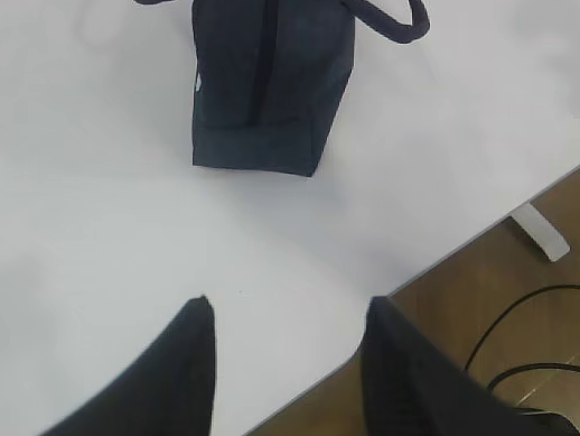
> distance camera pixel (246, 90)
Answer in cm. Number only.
44.5
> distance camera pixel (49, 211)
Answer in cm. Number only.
54.4
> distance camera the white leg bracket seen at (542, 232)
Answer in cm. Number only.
140.6
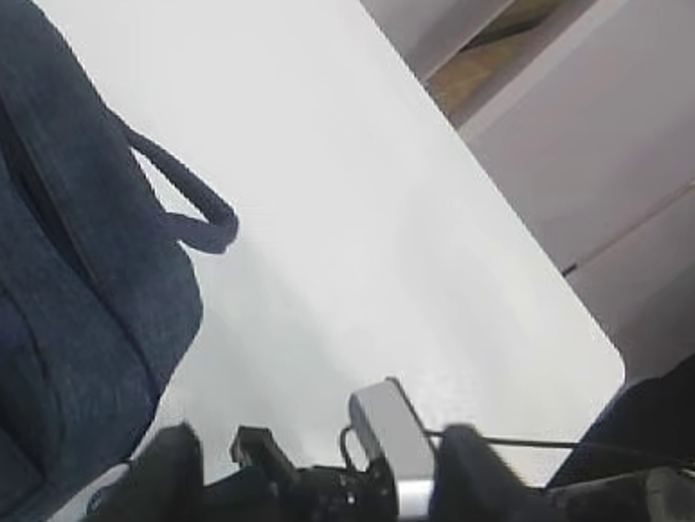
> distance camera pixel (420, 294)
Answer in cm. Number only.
73.2
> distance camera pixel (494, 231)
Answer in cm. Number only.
86.7
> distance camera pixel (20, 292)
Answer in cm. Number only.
30.2
